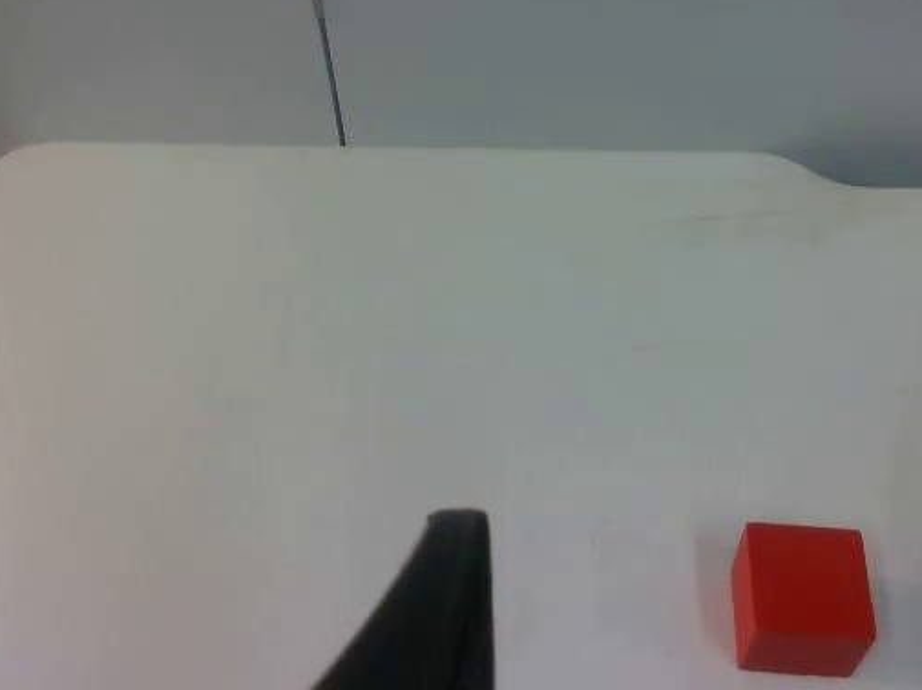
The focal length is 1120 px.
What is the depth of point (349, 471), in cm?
55.6
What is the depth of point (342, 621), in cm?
9.2
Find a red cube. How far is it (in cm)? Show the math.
Location: (806, 597)
Edge pixels: (733, 599), (871, 599)
Size in pixels = 871 - 733 = 138 px
Real size ≈ 5.9 cm
Distance from the camera = focal length · real size / size in pixels = 1120 · 5.9 / 138 = 47.9 cm
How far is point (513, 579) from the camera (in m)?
0.52
